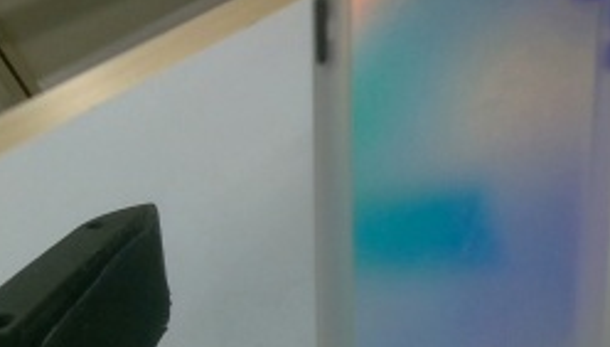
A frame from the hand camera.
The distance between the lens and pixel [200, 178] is 0.284 meters.
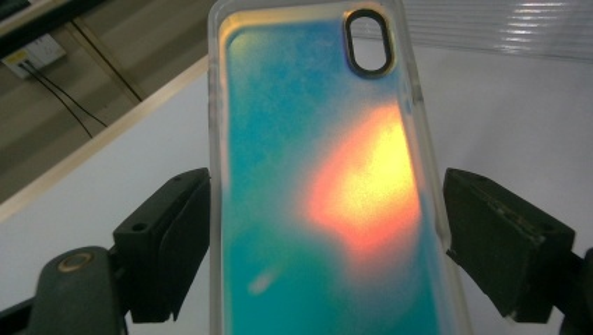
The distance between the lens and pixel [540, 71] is 0.205 meters.
